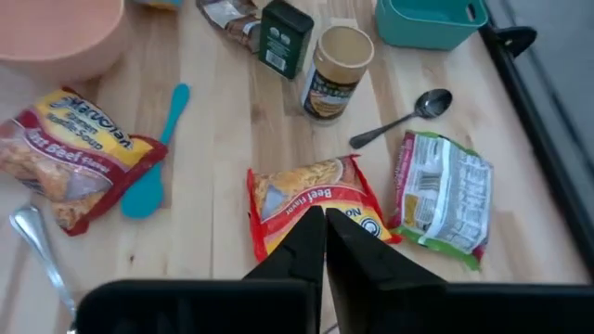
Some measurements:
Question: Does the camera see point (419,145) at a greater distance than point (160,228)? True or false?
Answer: True

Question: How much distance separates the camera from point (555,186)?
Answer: 15.9 inches

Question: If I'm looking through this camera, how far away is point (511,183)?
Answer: 16.0 inches

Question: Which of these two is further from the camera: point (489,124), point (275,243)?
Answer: Point (489,124)

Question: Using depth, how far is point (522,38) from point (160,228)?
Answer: 24.3 inches

